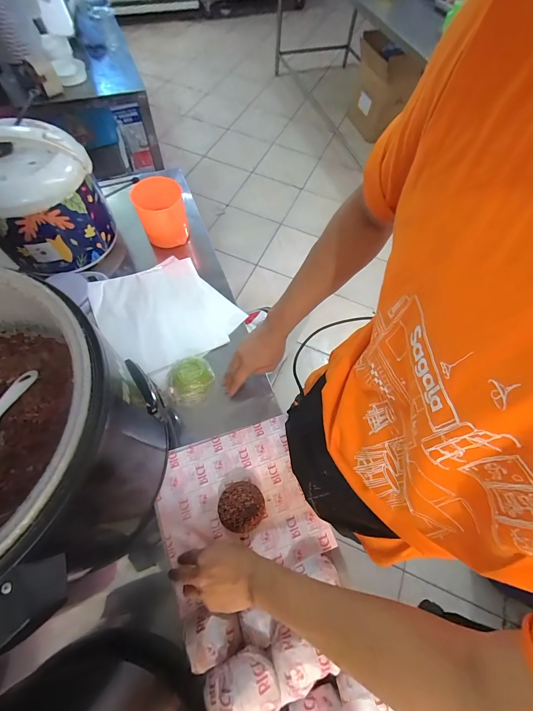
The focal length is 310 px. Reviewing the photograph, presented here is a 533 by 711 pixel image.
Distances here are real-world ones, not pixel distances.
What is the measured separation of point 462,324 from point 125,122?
2.138 metres

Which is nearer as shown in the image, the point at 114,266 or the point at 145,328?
the point at 145,328

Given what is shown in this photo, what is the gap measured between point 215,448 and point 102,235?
56.8 cm

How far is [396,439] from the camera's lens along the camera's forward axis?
333mm

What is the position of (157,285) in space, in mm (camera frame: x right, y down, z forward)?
(-265, -173, 755)

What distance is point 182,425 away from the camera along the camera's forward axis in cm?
60.3

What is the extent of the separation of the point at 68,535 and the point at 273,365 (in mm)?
386

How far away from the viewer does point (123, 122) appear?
1690mm

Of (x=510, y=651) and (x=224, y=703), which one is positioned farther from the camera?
(x=224, y=703)

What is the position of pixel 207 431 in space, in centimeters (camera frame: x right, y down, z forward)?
(-11.9, 15.4, 62.0)

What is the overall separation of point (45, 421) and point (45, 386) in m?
0.085

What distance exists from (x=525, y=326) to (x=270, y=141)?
271.9 cm

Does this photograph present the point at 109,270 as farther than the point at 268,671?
Yes

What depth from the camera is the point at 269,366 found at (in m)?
0.582

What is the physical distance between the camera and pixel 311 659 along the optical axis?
0.383 m

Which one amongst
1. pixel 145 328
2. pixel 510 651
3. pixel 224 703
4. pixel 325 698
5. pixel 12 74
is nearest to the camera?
pixel 510 651

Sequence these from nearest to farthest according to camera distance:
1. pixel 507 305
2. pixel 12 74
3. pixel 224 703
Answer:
pixel 507 305, pixel 224 703, pixel 12 74

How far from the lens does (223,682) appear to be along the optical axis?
0.376m

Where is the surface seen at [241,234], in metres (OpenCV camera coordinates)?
(-0.166, -0.810, 2.053)

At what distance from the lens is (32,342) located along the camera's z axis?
1.577 ft

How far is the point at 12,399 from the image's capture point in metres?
0.505

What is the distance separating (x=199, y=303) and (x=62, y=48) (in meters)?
1.494

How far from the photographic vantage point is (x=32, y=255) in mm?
672
